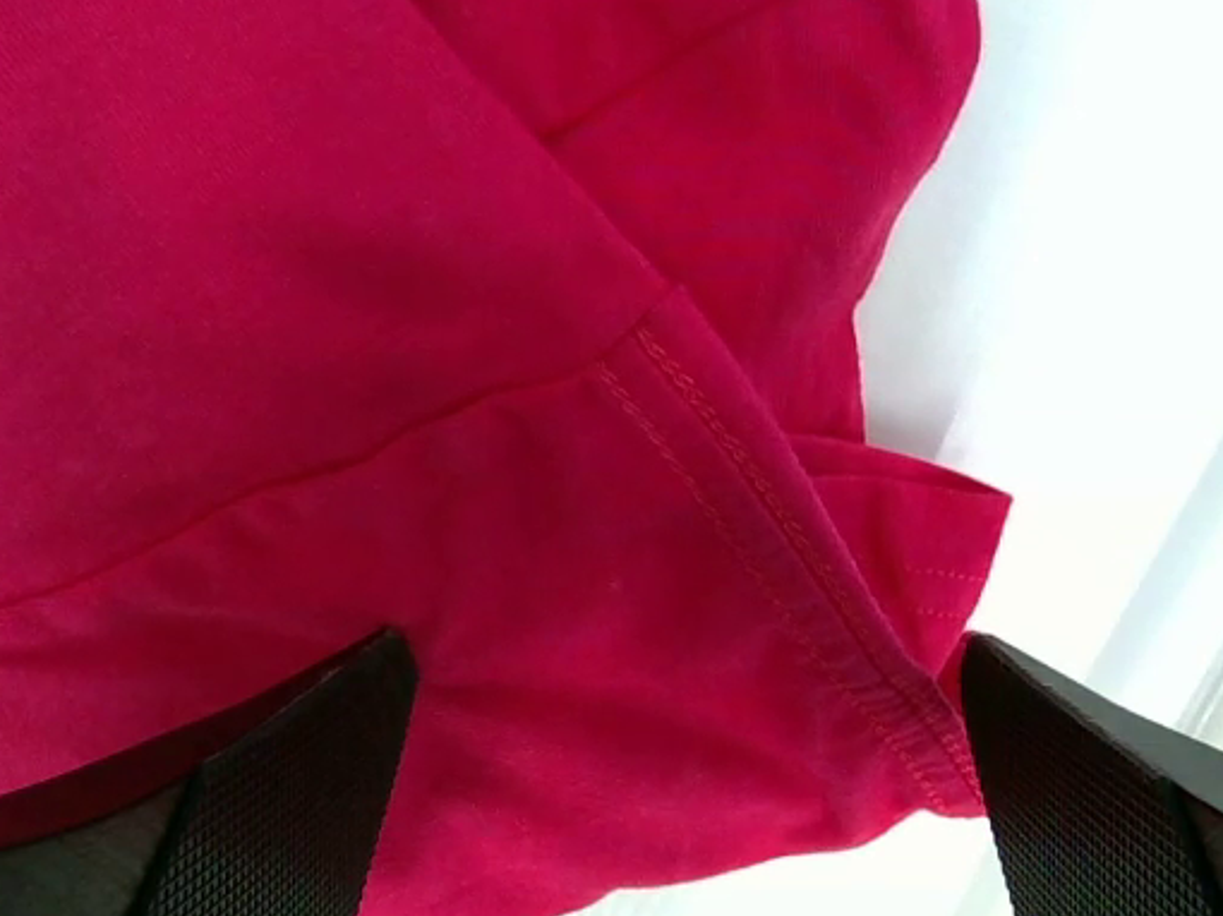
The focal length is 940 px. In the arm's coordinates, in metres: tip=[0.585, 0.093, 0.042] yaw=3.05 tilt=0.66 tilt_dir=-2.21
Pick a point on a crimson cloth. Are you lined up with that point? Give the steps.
Crimson cloth: at (408, 291)
Where the gripper would land if lowered straight down: (679, 642)
Error right in the picture: about -0.036 m
Error up in the picture: about 0.055 m
Picture right, in the arm's axes = (cos(yaw), sin(yaw)) = (cos(3.05), sin(3.05)) = (-0.996, 0.091)
Picture up, in the arm's axes = (-sin(yaw), cos(yaw)) = (-0.091, -0.996)
Move = error right * picture right + error up * picture up = -0.036 * (-0.996, 0.091) + 0.055 * (-0.091, -0.996) = (0.031, -0.058) m
Goal = tip + move = (0.585, 0.093) + (0.031, -0.058) = (0.616, 0.035) m
Distance to move = sqrt(0.031^2 + (-0.058)^2) = 0.066 m
Lined up (within 0.02 m)? 0.066 >= 0.02, so no
